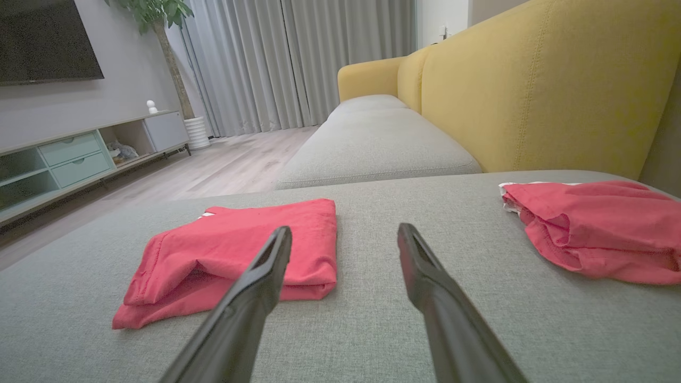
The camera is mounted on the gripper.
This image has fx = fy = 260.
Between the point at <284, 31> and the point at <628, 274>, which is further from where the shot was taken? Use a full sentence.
Of the point at <628, 274> and the point at <284, 31>, the more distant from the viewpoint is the point at <284, 31>.

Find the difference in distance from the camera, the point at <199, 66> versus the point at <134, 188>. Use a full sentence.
The extra depth of the point at <199, 66> over the point at <134, 188> is 1.43 m.

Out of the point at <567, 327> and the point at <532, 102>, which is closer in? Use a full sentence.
The nearer to the camera, of the point at <567, 327> and the point at <532, 102>, is the point at <567, 327>.

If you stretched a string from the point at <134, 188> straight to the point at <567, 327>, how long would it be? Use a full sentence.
The point at <134, 188> and the point at <567, 327> sit about 2.62 m from each other.

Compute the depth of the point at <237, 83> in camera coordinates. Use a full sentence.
In camera coordinates, the point at <237, 83> has a depth of 3.55 m.

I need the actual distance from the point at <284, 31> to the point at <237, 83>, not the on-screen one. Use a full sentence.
Going straight from the point at <284, 31> to the point at <237, 83> covers 0.93 m.

